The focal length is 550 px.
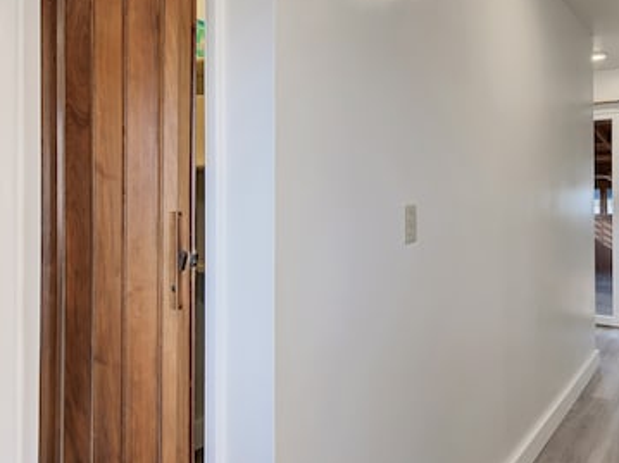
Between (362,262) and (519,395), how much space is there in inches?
59.5

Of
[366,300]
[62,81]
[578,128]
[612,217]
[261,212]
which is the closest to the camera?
[261,212]

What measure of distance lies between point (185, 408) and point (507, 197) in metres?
1.56

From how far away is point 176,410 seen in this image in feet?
5.17

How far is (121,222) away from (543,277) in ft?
6.97

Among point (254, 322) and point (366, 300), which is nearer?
point (254, 322)

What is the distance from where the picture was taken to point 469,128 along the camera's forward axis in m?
1.99

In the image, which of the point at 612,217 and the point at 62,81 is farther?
the point at 612,217

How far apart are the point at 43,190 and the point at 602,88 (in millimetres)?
4632

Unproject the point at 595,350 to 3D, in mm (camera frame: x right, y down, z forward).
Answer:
(2094, 872, 3871)

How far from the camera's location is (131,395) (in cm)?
165

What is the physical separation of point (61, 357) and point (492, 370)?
1567 mm

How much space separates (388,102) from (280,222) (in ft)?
1.83

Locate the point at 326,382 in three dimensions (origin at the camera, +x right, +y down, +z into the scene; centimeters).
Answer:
(5, 36, 135)

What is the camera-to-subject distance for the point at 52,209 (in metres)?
1.91

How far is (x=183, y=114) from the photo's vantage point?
1.56m

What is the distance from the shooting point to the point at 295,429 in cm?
126

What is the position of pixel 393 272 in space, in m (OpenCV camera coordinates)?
(0.25, 0.12, 1.59)

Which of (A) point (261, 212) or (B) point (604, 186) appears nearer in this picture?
(A) point (261, 212)

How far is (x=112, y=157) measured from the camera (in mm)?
1715

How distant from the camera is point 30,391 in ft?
6.42

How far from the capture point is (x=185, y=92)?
1556 mm

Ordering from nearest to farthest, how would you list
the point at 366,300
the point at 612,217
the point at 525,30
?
the point at 366,300
the point at 525,30
the point at 612,217
